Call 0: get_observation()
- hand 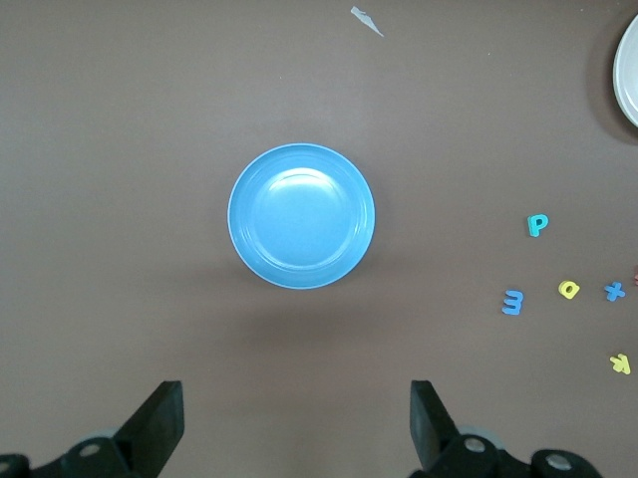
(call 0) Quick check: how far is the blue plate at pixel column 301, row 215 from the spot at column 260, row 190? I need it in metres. 0.07 m
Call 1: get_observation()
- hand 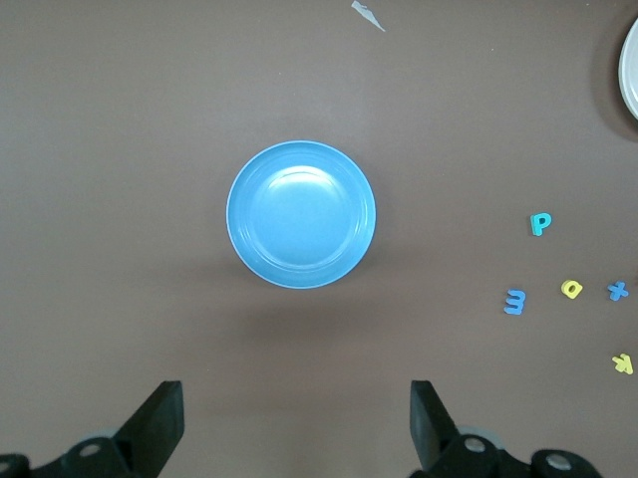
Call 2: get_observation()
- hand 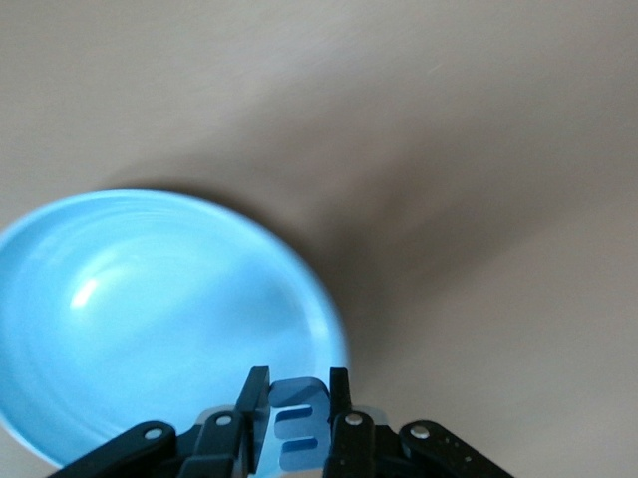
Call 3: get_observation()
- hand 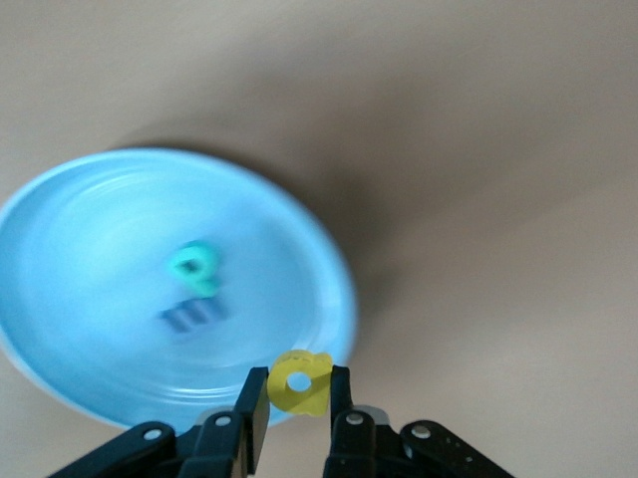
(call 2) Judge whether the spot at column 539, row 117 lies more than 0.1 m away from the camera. Yep
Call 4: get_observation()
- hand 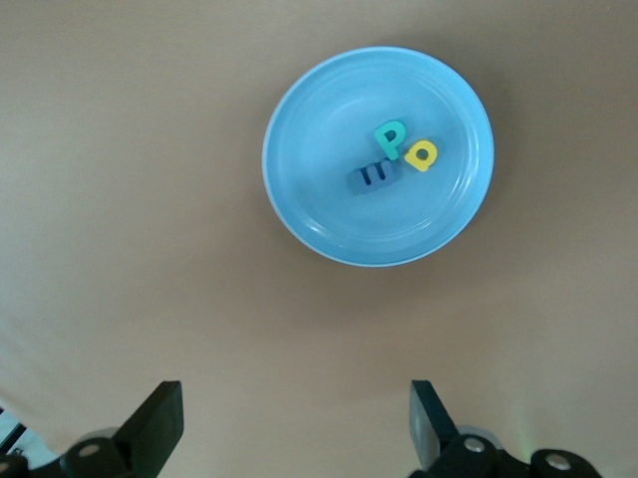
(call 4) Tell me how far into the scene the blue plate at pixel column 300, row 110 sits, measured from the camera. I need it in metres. 0.33 m
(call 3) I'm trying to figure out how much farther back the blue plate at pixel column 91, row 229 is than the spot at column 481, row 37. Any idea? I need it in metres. 0.03 m
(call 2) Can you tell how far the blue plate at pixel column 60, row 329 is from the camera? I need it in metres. 0.21 m
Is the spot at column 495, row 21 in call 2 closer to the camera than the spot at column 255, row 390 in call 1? Yep
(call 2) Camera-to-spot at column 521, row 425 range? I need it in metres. 0.25 m
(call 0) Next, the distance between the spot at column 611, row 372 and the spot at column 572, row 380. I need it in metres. 0.06 m
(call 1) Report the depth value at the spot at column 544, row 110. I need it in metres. 0.53 m
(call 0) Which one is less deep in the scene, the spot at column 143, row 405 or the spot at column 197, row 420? The spot at column 143, row 405
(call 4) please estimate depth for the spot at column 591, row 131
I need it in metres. 0.32 m
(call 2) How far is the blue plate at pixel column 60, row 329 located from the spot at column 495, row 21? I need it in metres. 0.27 m
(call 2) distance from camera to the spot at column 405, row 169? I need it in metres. 0.19 m
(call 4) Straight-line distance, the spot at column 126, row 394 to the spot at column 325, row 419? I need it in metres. 0.29 m
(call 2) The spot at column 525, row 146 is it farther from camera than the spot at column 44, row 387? Nope
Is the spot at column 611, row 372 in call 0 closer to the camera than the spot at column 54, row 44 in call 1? Nope
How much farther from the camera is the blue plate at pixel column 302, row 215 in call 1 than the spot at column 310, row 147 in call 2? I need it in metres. 0.34 m
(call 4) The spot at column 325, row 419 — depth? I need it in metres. 0.55 m
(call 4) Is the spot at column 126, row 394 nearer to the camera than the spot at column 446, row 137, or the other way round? The spot at column 446, row 137
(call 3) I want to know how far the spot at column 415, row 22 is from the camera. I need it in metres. 0.17 m
